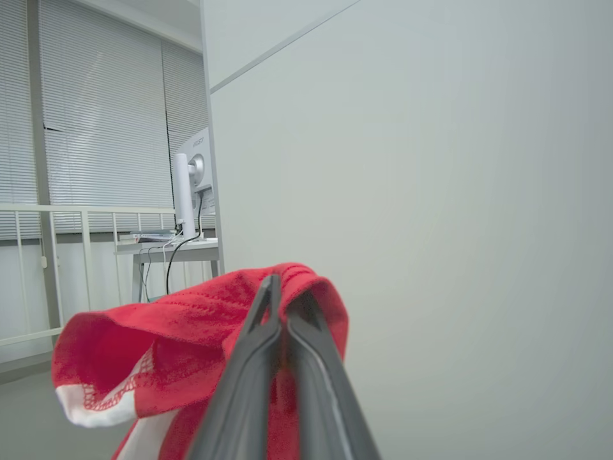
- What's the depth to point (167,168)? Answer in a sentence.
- I'd say 7.6 feet.
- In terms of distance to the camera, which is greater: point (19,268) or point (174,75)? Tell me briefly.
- Probably point (174,75).
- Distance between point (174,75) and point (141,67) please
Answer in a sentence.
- My estimate is 0.9 feet.
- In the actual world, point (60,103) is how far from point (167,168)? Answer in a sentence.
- It's about 2.5 feet.
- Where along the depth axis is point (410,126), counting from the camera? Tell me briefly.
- Looks like 2.1 feet.
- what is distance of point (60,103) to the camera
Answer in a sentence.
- It's roughly 6.2 feet from the lens.
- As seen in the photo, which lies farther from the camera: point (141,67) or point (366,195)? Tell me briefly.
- Point (141,67).
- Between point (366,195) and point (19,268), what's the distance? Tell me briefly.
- approx 7.1 feet
